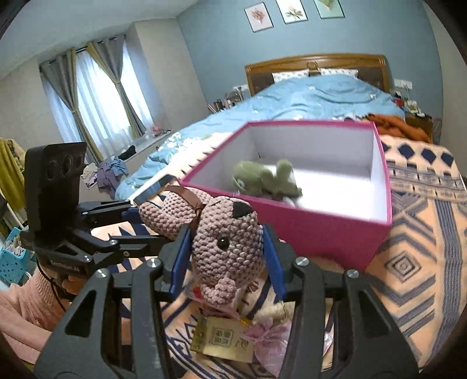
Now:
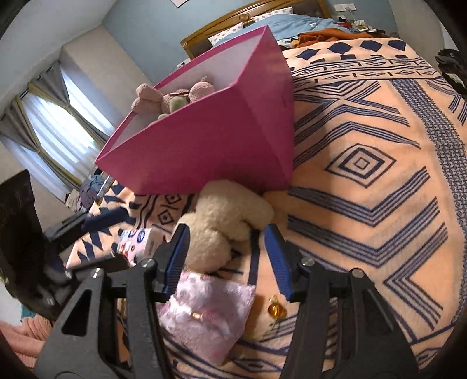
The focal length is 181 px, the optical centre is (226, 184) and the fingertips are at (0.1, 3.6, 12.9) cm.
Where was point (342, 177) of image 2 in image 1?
[392, 273]
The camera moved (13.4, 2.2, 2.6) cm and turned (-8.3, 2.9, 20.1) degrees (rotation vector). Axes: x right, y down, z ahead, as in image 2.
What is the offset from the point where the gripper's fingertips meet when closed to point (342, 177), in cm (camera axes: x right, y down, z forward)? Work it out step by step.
Same point in image 1: (392, 273)
Lens distortion: too large to triangulate
Depth by eye ≈ 13.1 cm
Right of the camera ≈ 9.9 cm
Down from the camera ≈ -0.5 cm
Offset = (right, down, depth) - fingertips = (9.9, -0.5, 13.1) - (0.1, 3.6, 12.9) = (9.8, -4.1, 0.2) cm
Between the fingers? no
